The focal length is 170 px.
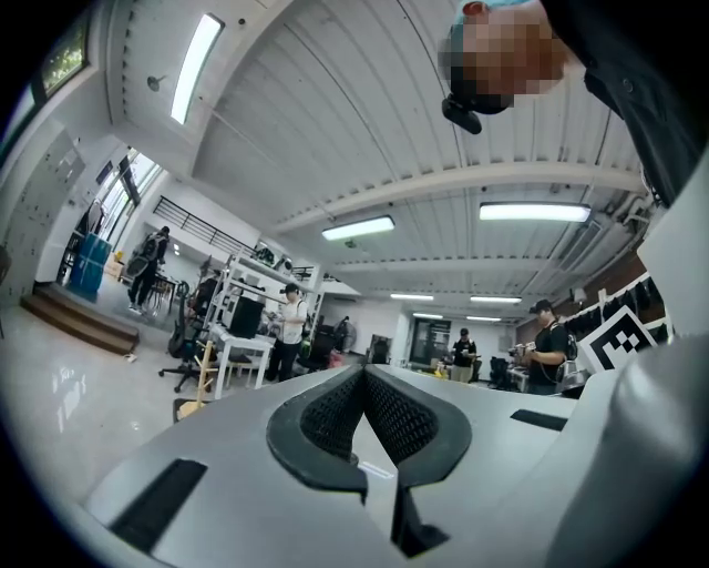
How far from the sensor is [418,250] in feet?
9.827

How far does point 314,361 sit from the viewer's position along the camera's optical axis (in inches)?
114.09

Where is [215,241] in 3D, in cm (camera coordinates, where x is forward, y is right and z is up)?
(620.8, -654.6, 185.9)

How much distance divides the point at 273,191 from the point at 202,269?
5.291ft

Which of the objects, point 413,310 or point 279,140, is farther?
point 413,310

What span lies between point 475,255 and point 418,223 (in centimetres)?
135.7

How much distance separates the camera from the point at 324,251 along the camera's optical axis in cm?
393.6

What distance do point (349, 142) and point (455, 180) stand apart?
109.2cm

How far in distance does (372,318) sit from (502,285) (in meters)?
4.299

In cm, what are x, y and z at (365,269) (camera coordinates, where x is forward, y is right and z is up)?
(404.5, 16.3, 31.1)

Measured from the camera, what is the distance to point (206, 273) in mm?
2067

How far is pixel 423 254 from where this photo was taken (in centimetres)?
310.8

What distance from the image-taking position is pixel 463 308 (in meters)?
5.681

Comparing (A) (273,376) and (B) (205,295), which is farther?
(B) (205,295)

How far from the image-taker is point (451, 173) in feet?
4.431

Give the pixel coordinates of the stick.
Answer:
[204,373]

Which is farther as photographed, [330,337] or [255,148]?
[330,337]

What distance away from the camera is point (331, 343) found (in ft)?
10.090
